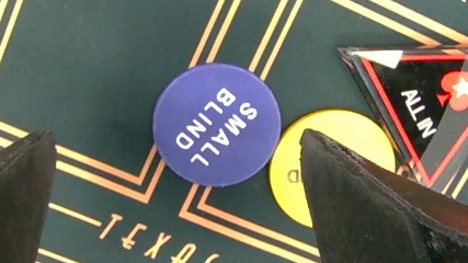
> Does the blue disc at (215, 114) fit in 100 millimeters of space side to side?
Yes
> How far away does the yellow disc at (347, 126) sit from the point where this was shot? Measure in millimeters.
~177 millimeters
